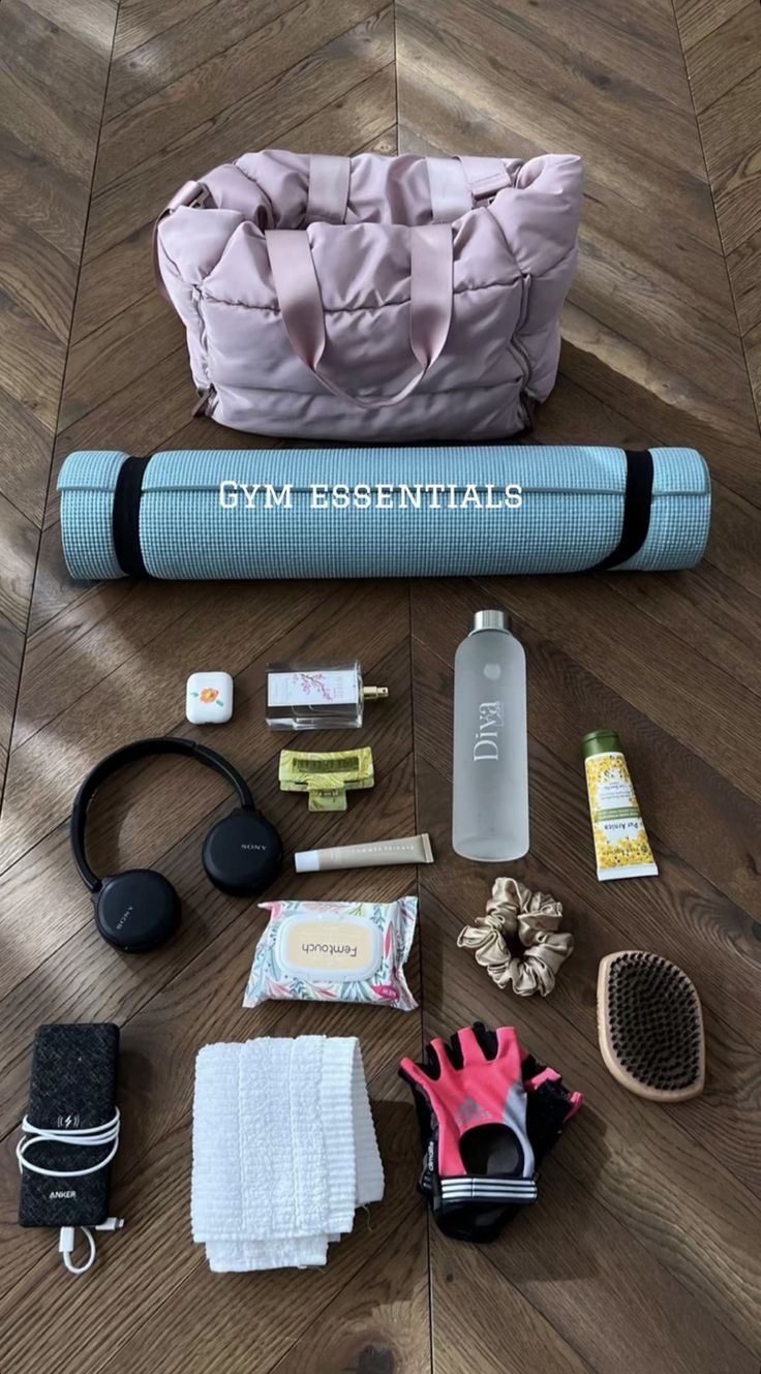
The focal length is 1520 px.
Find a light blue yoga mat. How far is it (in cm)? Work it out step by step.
Pixel: (393, 528)
Edges: (63, 517), (706, 506)
Apparent size = sqrt((706 - 63)^2 + (517 - 506)^2) = 643 px
True size ≈ 62.9 cm
Depth = focal length * true size / apparent size = 1520 * 62.9 / 643 = 148.7 cm
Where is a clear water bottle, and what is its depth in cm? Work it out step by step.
Pixel: (490, 742)
Edges: (490, 610), (490, 860)
Apparent size = 860 - 610 = 250 px
True size ≈ 23.6 cm
Depth = focal length * true size / apparent size = 1520 * 23.6 / 250 = 143.5 cm
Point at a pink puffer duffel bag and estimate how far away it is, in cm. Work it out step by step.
Pixel: (374, 291)
Edges: (168, 295), (568, 286)
Apparent size = sqrt((568 - 168)^2 + (295 - 286)^2) = 400 px
True size ≈ 39.0 cm
Depth = focal length * true size / apparent size = 1520 * 39.0 / 400 = 148.2 cm
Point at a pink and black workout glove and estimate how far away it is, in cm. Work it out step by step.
Pixel: (485, 1127)
Edges: (475, 1240), (490, 1031)
Apparent size = sqrt((490 - 475)^2 + (1240 - 1031)^2) = 210 px
True size ≈ 17.5 cm
Depth = focal length * true size / apparent size = 1520 * 17.5 / 210 = 126.7 cm
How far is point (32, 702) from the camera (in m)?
1.486
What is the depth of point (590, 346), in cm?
167.2
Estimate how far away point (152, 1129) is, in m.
1.311
